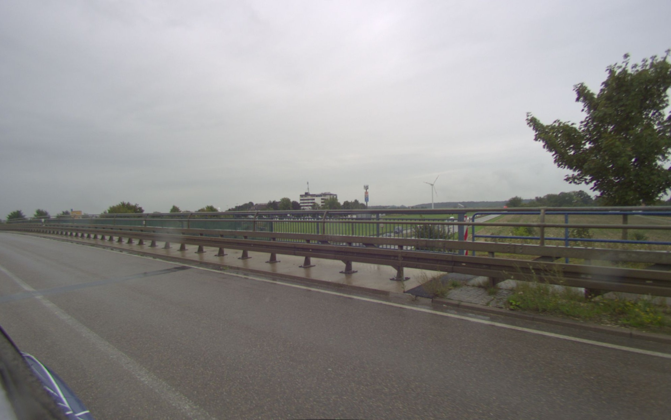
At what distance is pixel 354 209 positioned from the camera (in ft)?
26.0

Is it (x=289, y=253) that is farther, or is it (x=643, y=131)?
(x=643, y=131)

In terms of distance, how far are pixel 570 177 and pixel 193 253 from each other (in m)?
13.6

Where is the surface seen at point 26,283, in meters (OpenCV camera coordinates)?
(-6.85, 1.63, 7.85)

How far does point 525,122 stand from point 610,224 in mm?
9226

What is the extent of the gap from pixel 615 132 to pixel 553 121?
1.80 m

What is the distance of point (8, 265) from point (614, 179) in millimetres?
19041

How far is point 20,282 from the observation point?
780 cm

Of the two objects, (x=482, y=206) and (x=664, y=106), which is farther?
(x=664, y=106)

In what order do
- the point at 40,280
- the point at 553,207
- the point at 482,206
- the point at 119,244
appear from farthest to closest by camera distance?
the point at 119,244 > the point at 40,280 > the point at 482,206 > the point at 553,207

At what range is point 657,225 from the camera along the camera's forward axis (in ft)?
15.0

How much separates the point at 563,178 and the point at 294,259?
9919 millimetres

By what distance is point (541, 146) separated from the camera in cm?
1207

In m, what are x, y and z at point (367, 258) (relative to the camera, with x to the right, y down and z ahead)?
(0.76, 0.98, 7.12)

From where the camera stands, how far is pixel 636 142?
9950 mm

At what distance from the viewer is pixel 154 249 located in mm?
14089

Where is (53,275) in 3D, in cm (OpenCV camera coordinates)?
(-696, 162, 876)

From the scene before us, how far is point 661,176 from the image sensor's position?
1002 centimetres

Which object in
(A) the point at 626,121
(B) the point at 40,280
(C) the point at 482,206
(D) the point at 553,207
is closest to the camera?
(D) the point at 553,207

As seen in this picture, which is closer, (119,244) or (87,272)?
(87,272)

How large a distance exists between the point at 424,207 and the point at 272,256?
5.44 meters

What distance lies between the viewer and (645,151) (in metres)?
9.94

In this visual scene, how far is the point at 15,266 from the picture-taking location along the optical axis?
10.5m
